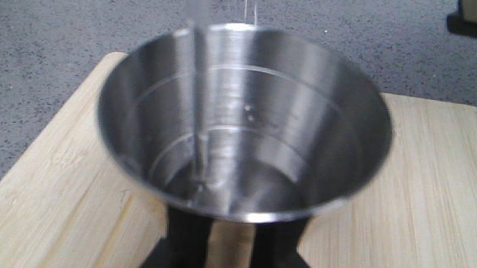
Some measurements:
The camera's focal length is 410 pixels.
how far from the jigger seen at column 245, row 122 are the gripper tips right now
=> 0.043 m.
